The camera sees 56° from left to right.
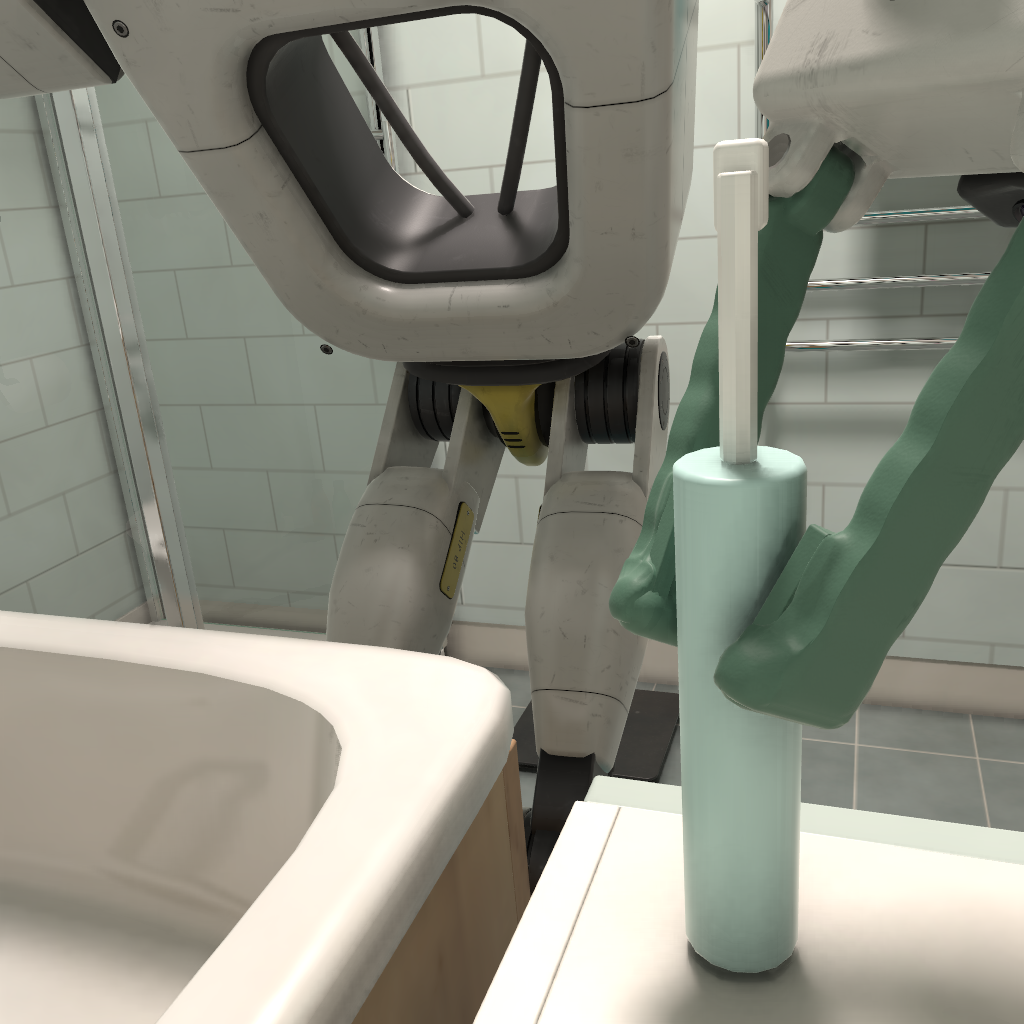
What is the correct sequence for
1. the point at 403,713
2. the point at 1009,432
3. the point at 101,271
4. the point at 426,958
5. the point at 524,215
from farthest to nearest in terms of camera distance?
1. the point at 101,271
2. the point at 524,215
3. the point at 403,713
4. the point at 426,958
5. the point at 1009,432

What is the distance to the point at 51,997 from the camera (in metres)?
0.407

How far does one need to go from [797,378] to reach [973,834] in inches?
59.33

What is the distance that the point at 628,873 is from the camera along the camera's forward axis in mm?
284

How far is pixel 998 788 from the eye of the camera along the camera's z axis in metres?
1.598

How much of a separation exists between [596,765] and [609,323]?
0.353 meters

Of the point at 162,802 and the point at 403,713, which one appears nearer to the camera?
the point at 403,713

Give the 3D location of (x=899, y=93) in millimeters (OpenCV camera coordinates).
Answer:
(82, -88, 203)

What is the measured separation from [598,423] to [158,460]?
631mm

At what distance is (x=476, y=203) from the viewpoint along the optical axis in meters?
0.852

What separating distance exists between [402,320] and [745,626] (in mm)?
649

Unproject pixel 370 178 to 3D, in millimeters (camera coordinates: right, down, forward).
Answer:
(-123, -289, 831)

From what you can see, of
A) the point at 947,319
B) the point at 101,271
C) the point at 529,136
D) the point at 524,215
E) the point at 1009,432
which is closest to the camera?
the point at 1009,432

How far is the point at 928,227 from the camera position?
5.130ft

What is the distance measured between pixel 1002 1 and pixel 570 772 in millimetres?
657

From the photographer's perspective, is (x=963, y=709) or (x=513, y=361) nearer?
(x=513, y=361)

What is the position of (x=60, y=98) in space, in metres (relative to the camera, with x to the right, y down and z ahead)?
(-0.513, -0.470, 1.089)

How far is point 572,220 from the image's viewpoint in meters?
0.700

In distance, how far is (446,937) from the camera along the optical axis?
31.4 centimetres

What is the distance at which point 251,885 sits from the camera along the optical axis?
1.318 ft

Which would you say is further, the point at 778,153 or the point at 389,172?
the point at 389,172

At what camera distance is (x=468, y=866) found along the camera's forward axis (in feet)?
1.084

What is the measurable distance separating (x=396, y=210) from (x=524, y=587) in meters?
1.278
